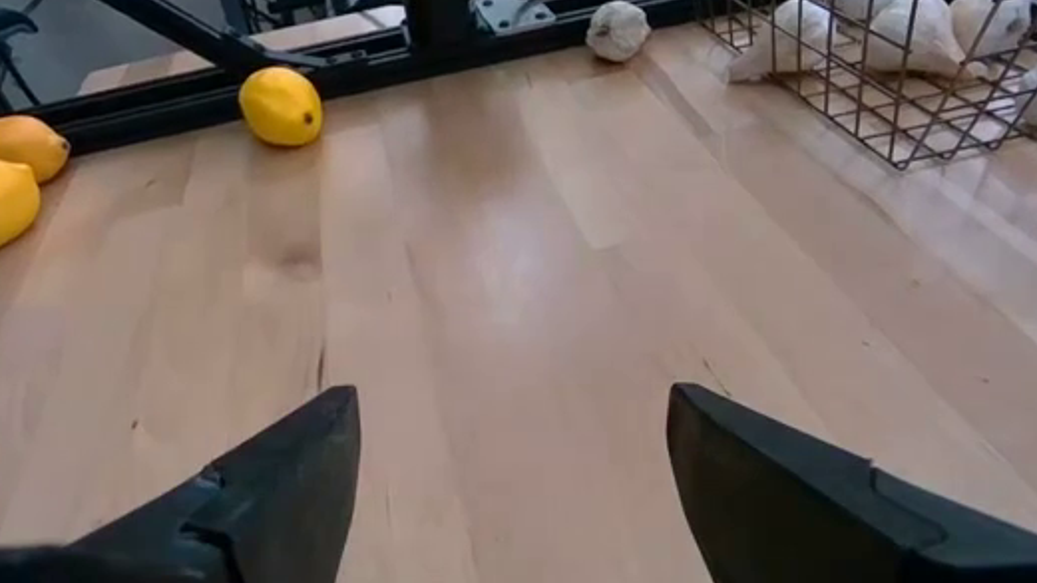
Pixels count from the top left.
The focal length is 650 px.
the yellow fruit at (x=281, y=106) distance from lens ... 43.8 centimetres
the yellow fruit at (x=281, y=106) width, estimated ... 5.4 centimetres
